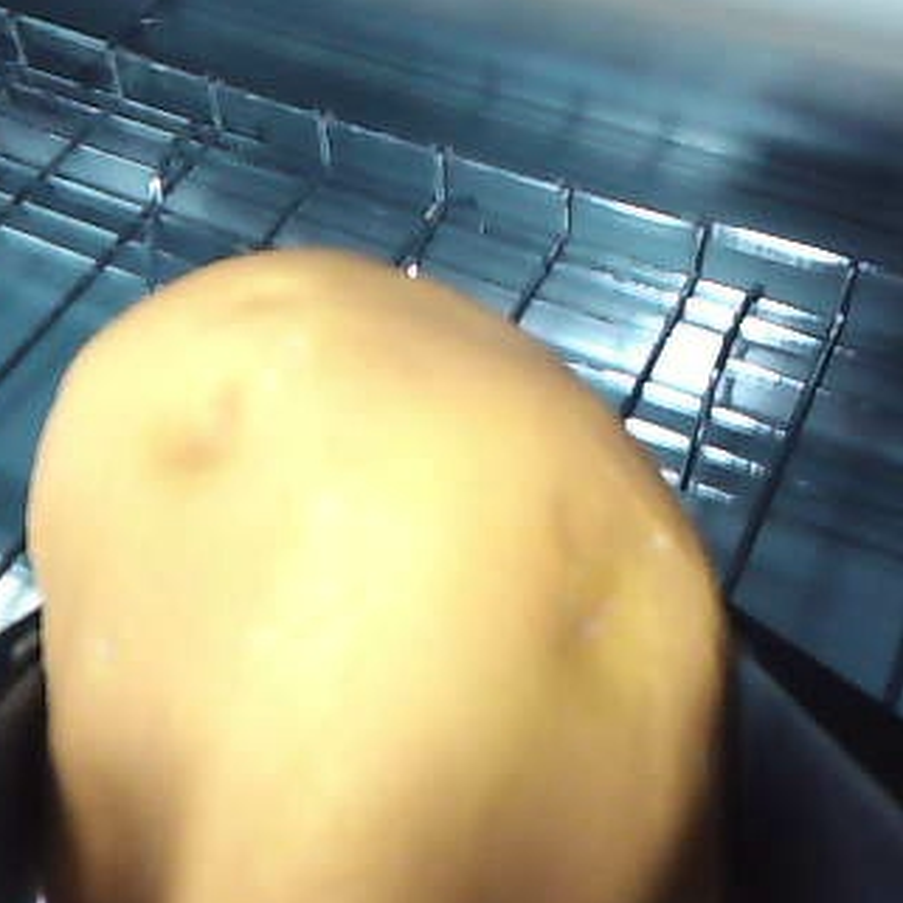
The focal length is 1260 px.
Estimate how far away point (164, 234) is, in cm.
30.3
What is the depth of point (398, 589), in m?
0.09
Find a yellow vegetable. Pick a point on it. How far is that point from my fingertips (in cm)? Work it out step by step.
Where the fingertips would meet: pixel (387, 631), depth ≈ 13.4 cm
Yellow vegetable: pixel (386, 651), depth ≈ 8.7 cm
Ahead = object depth − fingertip depth = 8.7 − 13.4 = -4.7 cm
Right of the fingertips ≈ 0.0 cm
Down from the fingertips ≈ -0.8 cm
Total distance = √(ahead² + right² + down²) = √((-4.7)² + 0.0² + (-0.8)²) = 4.8 cm
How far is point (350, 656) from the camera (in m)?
0.09
